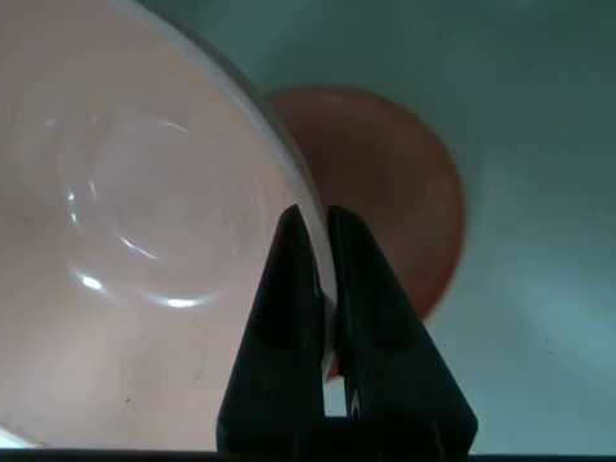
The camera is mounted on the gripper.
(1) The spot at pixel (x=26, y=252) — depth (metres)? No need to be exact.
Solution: Around 0.18m
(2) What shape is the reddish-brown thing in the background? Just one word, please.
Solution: Round
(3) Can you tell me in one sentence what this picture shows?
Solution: A dark two-fingered gripper is pinching the rim of a pale pink dish, with a reddish-brown round object behind it on a pale surface.
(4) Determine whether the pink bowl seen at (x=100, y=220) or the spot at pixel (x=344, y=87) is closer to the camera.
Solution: The pink bowl seen at (x=100, y=220)
